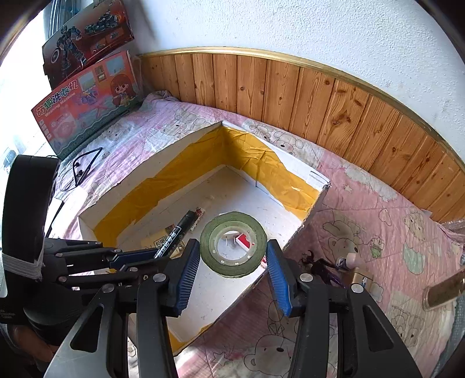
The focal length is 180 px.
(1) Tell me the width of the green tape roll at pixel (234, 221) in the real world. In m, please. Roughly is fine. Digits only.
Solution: 0.05
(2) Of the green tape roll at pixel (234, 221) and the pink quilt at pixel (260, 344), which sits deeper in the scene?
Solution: pink quilt
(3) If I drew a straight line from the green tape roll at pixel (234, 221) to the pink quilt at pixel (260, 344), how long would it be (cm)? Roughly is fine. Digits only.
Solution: 21
